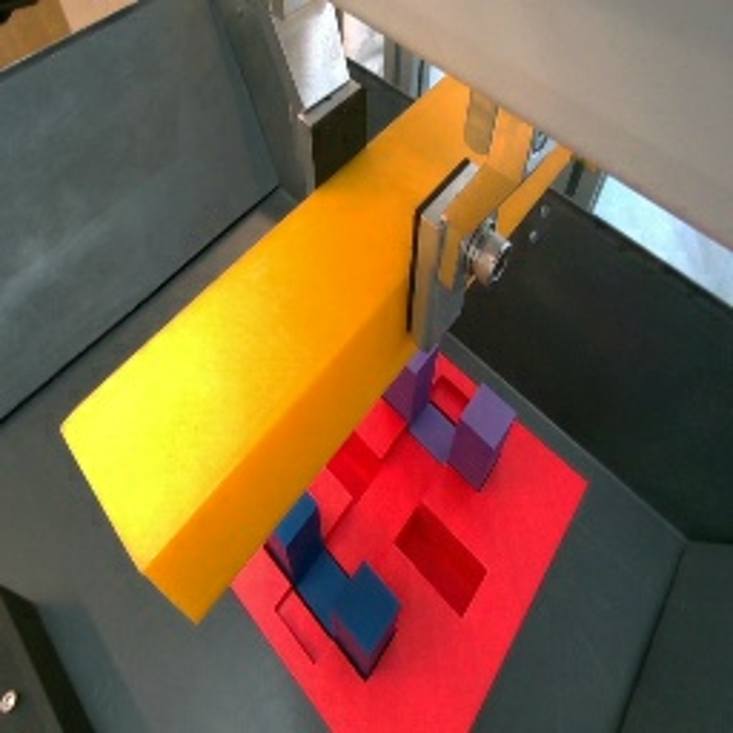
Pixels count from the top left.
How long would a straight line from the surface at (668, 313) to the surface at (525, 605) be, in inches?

7.5 inches

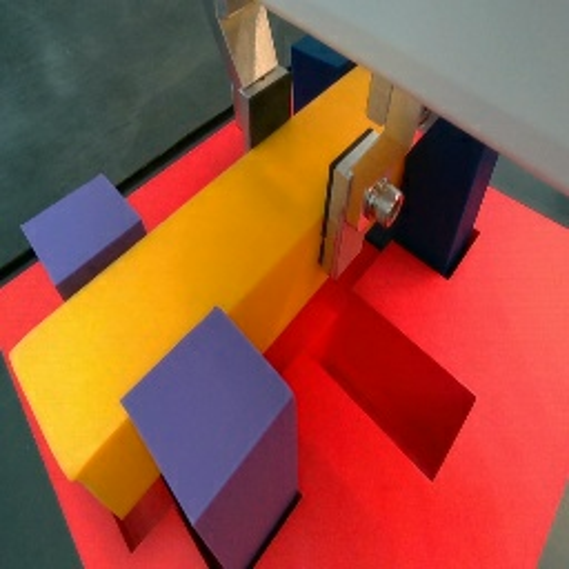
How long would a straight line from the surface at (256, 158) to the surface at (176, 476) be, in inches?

3.5 inches

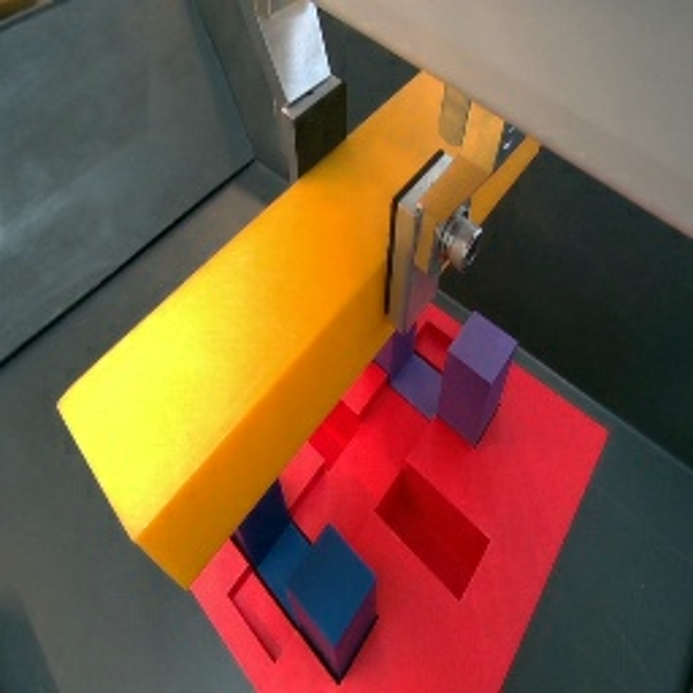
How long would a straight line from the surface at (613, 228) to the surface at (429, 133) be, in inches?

8.2 inches

